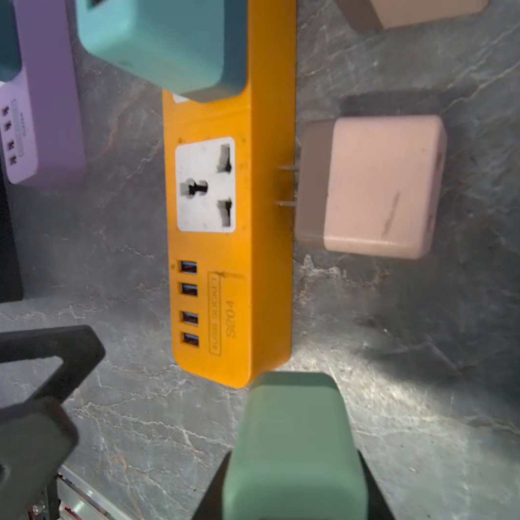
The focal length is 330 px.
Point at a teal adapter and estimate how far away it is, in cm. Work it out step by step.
Location: (176, 43)
Endpoints: (88, 51), (246, 51)
Size in pixels = 246 - 88 = 158 px
Physical size ~ 4.9 cm
Distance from the camera = focal length * physical size / size in pixels = 330 * 4.9 / 158 = 10.2 cm
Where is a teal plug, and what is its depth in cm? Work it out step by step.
Location: (296, 500)
Endpoints: (225, 478), (365, 478)
Size in pixels = 365 - 225 = 140 px
Physical size ~ 2.5 cm
Distance from the camera = focal length * physical size / size in pixels = 330 * 2.5 / 140 = 5.9 cm
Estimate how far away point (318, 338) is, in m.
0.150
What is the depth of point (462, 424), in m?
0.122
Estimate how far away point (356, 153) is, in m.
0.104
